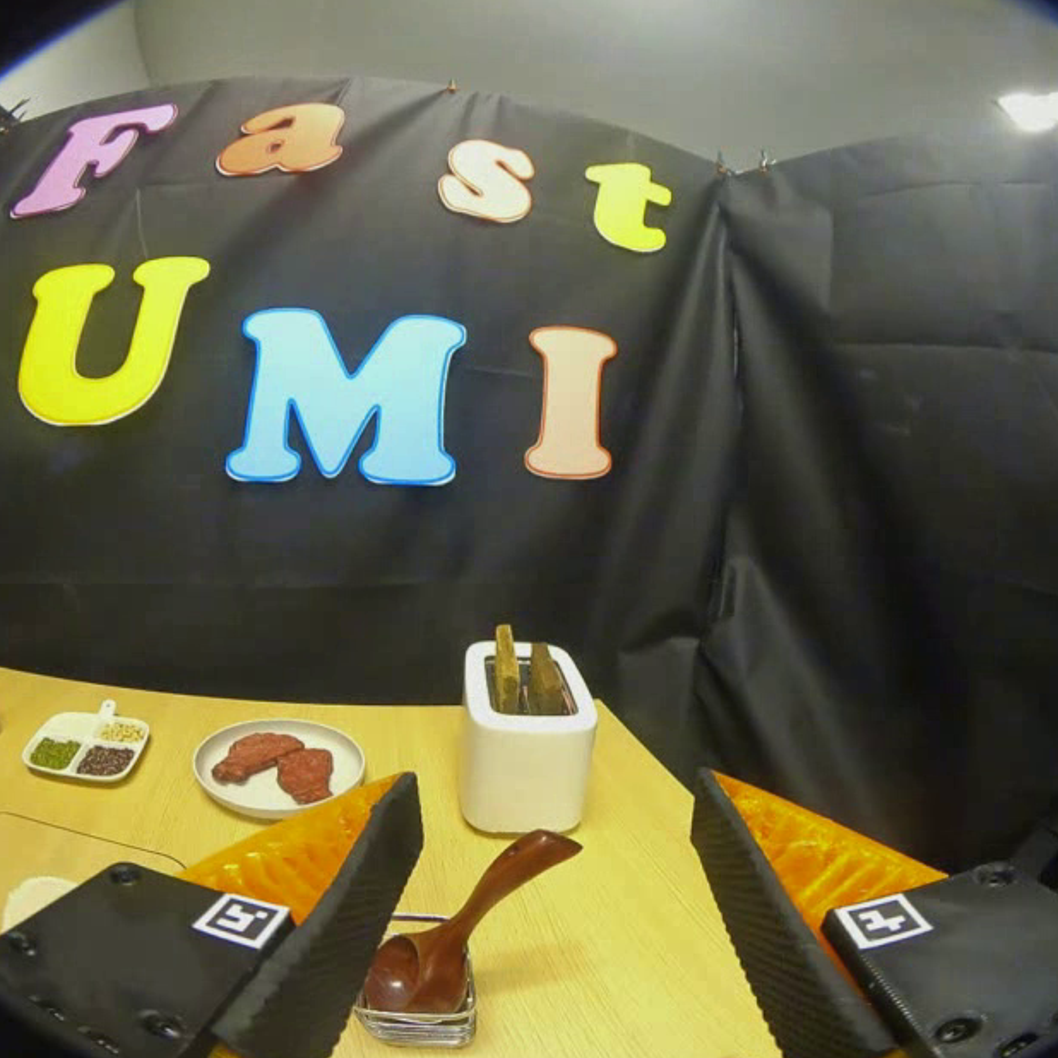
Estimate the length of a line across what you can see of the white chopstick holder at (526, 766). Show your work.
Actual size ≈ 11.9 cm
Opposite edges: (465, 729), (595, 734)
Size in the image = √((595 - 465)² + (734 - 729)²) = 130 px
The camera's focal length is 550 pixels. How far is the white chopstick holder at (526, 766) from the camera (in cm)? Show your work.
Depth = focal length × actual size / size in the image = 550 × 11.9 / 130 = 50.3 cm
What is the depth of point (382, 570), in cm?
87.1
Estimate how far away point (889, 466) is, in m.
0.778
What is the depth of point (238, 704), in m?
0.670
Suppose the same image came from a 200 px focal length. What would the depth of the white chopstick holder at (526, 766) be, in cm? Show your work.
Depth = focal length × actual size / size in the image = 200 × 11.9 / 130 = 18.3 cm
